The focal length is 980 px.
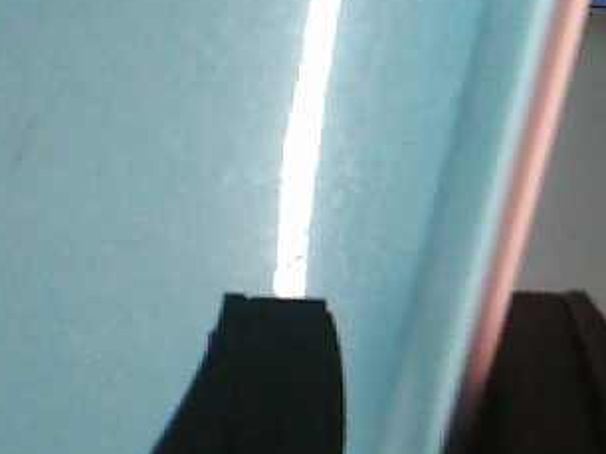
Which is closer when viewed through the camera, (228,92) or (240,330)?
(240,330)

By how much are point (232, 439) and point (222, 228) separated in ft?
0.32

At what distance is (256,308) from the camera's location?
105mm

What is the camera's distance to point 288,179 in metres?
0.17

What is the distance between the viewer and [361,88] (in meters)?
0.17

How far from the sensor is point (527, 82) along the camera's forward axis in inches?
4.49

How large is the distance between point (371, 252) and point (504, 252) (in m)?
0.07

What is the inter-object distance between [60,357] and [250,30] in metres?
0.07

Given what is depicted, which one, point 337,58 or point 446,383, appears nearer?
point 446,383

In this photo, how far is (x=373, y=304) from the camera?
0.17 m

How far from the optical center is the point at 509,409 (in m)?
0.09

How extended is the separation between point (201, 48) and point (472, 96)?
53 millimetres

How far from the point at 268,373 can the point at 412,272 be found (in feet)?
0.25

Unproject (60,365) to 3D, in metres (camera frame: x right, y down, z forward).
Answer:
(-0.045, 0.025, 0.196)

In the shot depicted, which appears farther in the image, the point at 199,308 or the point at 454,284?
the point at 199,308

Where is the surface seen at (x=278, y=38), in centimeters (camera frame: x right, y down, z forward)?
(-0.5, -3.3, 17.3)

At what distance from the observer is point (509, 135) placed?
118mm

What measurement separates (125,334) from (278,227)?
0.04 m

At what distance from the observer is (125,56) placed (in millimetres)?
186

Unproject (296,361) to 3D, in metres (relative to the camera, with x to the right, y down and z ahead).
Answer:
(-0.001, 0.013, 0.097)

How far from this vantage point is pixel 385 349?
0.17m
